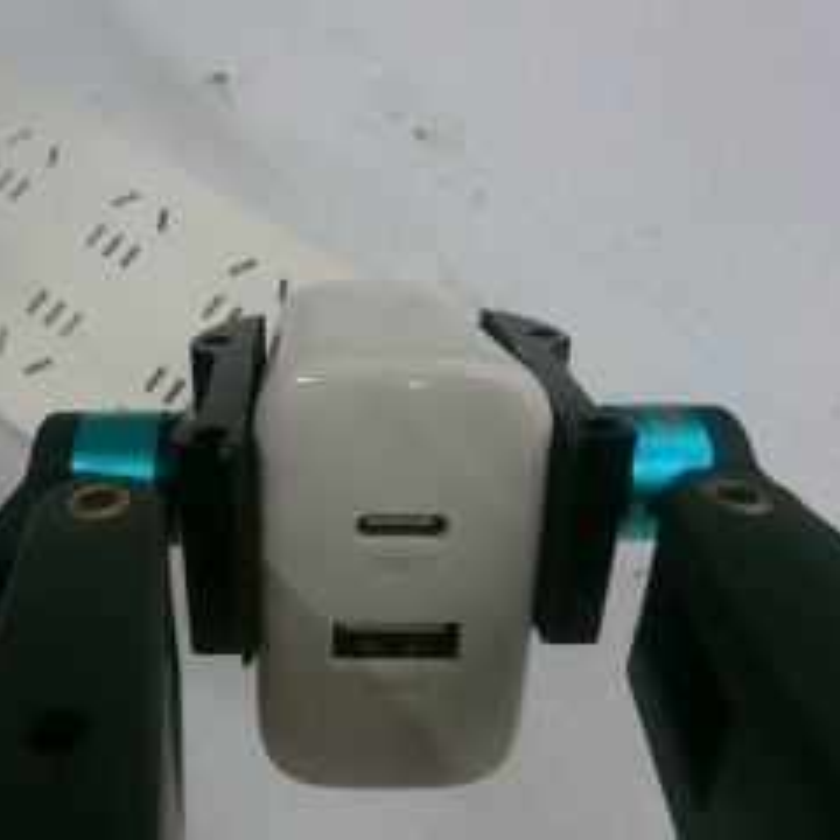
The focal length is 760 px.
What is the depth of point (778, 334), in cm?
22.8
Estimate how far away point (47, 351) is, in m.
0.203
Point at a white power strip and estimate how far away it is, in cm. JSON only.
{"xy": [40, 257], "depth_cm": 21.3}
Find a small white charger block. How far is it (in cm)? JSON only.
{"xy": [400, 414], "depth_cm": 7.7}
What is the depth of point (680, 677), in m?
0.069
